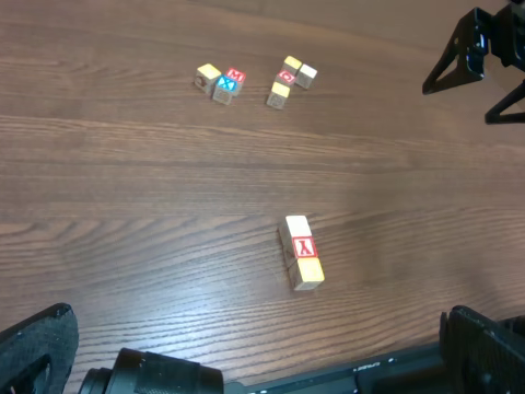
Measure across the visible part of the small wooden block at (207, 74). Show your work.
True span ≈ 4.3 cm
Edges: (201, 89), (212, 65)
Span in the image = sqrt((212 - 201)^2 + (89 - 65)^2) = 26 px
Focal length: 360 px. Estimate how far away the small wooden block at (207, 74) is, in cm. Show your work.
Distance = focal length * true span / span in the image = 360 * 4.3 / 26 = 59.5 cm
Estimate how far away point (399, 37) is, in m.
0.962
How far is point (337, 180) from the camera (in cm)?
58.4
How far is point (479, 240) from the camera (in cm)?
61.3
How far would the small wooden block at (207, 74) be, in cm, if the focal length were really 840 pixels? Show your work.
Distance = focal length * true span / span in the image = 840 * 4.3 / 26 = 138.9 cm
